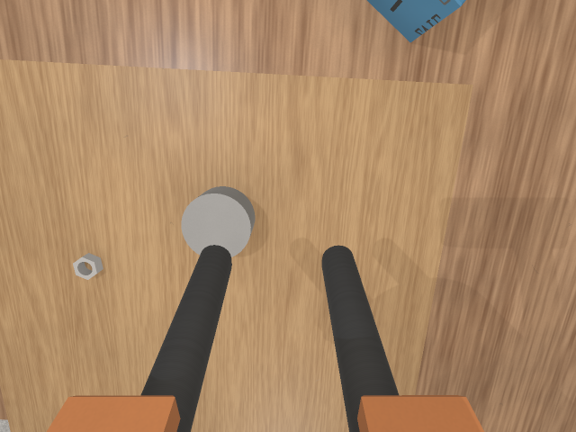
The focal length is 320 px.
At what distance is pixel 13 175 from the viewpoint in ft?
0.74

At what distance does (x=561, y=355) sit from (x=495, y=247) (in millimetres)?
119

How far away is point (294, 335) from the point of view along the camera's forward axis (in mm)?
258

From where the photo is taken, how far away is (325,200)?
22.9 cm

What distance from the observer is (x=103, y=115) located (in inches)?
8.42

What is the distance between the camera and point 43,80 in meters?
0.21

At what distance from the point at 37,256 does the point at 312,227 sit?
0.21 meters

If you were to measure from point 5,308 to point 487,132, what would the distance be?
1.264ft

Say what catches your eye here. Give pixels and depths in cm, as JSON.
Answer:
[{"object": "nut", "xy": [83, 269], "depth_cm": 23.9}, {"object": "cylinder", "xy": [219, 220], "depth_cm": 20.5}]

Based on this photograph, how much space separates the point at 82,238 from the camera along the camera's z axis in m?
0.24

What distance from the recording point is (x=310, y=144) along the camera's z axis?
21.8 centimetres

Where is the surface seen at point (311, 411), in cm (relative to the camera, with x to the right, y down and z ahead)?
(2.1, 17.2, 27.8)

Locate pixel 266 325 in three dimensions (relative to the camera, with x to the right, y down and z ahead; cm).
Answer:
(-1.7, 8.8, 25.6)

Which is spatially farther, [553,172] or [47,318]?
[47,318]

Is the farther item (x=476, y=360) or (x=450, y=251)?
(x=476, y=360)

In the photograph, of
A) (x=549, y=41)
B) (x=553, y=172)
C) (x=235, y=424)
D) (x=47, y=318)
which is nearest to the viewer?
(x=549, y=41)

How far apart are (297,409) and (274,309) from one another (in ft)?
0.33

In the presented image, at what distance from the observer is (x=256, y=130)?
0.22 m
